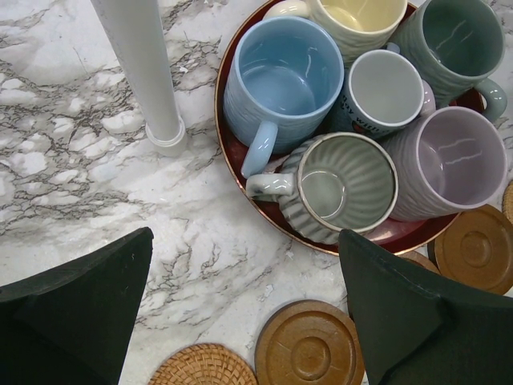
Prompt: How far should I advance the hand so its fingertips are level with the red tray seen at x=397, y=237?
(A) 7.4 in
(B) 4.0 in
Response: B

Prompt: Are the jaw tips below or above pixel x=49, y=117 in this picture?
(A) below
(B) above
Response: A

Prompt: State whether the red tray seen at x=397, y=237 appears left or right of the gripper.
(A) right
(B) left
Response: A

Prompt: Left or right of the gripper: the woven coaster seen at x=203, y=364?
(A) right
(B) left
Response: B

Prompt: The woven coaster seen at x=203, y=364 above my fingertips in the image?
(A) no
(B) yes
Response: A

